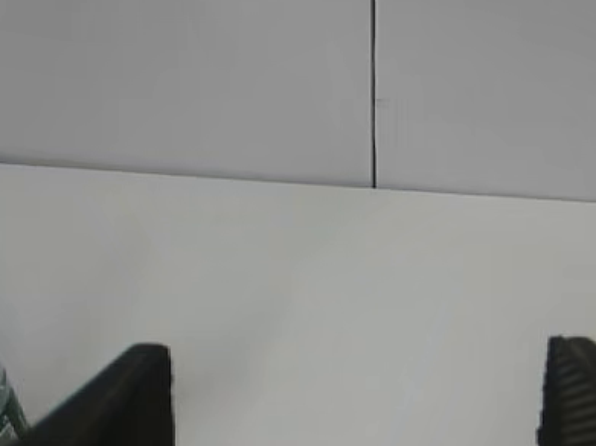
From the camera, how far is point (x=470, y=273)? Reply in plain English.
Estimated at 23.9 in.
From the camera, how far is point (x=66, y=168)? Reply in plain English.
Estimated at 31.7 in.
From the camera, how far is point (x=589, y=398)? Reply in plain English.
Estimated at 3.8 in.
